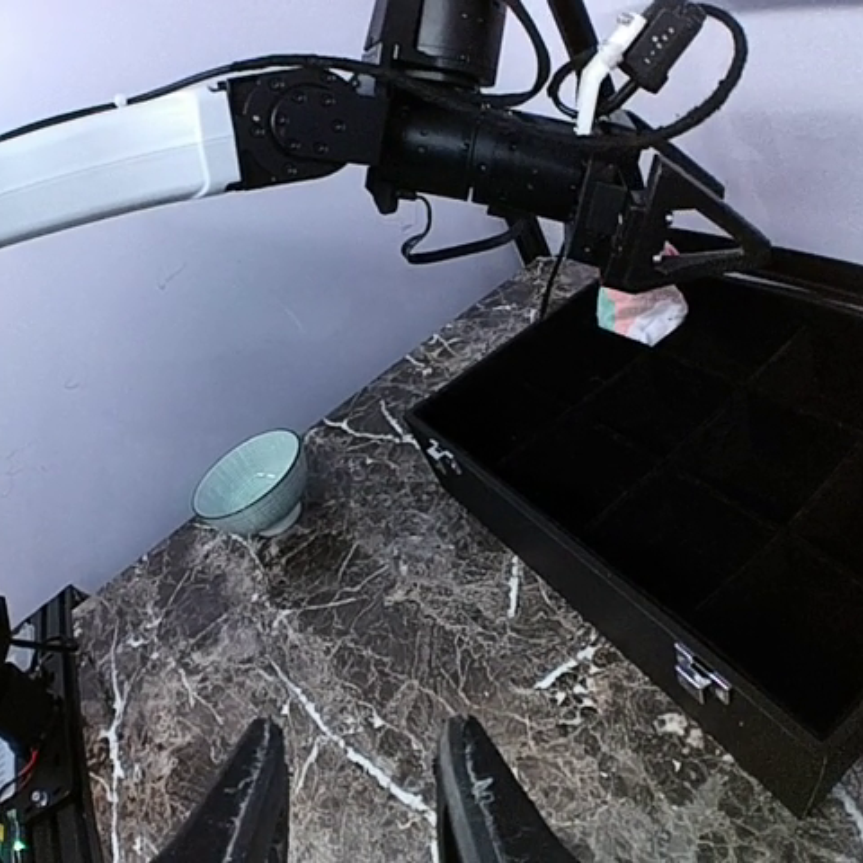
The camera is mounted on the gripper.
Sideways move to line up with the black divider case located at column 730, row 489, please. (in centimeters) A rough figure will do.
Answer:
right 19 cm
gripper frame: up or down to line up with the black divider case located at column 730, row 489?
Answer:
down
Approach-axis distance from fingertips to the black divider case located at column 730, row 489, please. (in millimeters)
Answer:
approx. 177 mm
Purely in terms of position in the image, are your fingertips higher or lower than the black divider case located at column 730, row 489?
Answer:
lower
